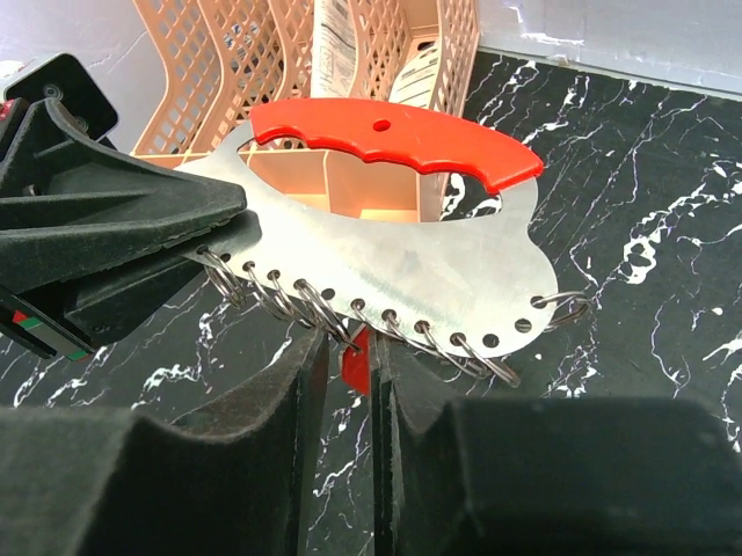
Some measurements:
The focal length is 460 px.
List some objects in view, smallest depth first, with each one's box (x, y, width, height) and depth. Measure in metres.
- metal key ring: [415, 321, 70, 59], 0.137 m
- metal key ring: [294, 279, 68, 74], 0.144 m

